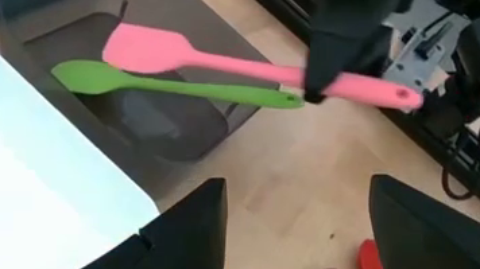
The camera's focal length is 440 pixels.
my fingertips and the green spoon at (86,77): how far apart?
0.273 m, roughly.
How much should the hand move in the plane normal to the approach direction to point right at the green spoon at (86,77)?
It's 0.141 m left and 0.032 m down.
